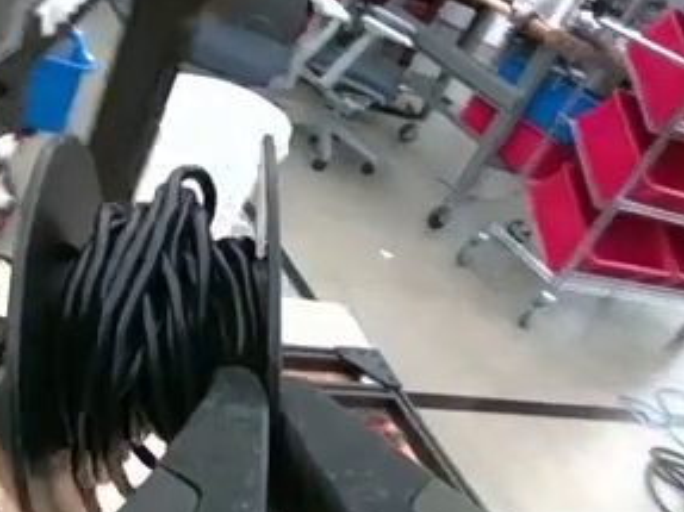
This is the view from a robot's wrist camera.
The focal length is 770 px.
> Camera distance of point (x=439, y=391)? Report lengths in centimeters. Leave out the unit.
255.1
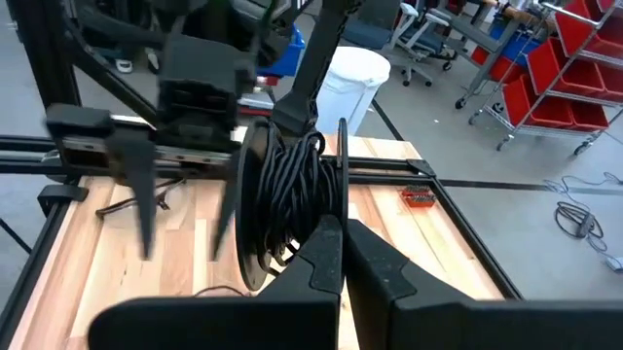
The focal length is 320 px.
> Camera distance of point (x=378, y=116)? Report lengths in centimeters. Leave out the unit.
276.1
